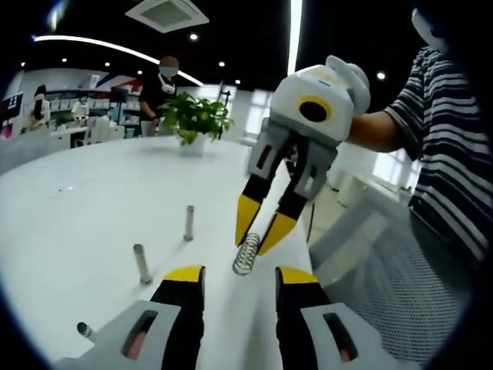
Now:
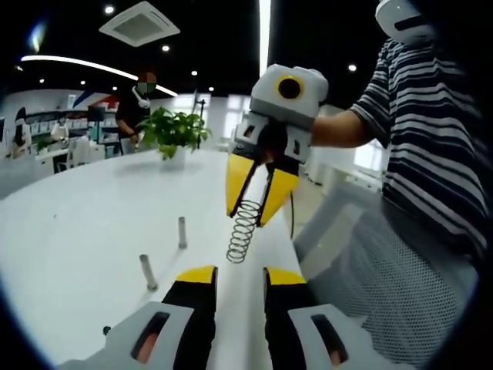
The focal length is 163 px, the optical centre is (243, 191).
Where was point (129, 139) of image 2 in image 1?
[149, 122]
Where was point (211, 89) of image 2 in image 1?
[237, 81]
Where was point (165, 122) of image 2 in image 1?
[187, 107]
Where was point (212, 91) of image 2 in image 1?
[239, 84]
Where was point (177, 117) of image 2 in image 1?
[200, 103]
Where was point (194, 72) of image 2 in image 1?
[221, 63]
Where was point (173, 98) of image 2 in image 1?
[199, 87]
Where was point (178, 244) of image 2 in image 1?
[183, 236]
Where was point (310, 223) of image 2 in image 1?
[330, 230]
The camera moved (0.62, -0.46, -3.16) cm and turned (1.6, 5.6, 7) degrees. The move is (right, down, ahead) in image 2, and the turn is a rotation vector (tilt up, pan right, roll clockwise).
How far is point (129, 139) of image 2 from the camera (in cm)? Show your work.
Same point in image 1: (149, 122)
Lens distortion: too large to triangulate
Depth by eye: about 112.1 cm
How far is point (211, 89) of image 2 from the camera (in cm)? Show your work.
Same point in image 1: (237, 81)
Lens distortion: too large to triangulate
Depth by eye: about 406.2 cm
